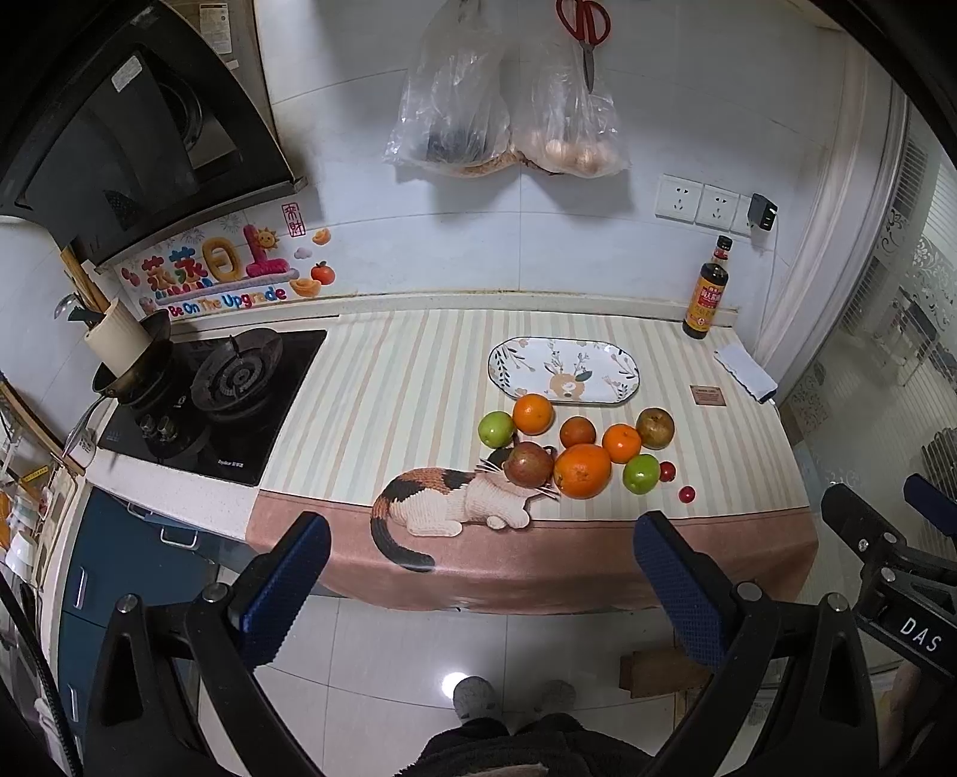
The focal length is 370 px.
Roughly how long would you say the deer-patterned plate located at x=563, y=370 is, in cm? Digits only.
27.7
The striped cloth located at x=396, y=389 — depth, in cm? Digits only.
66.0
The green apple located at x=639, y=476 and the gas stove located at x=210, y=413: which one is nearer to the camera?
green apple
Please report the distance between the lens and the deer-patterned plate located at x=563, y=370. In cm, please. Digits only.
66.1
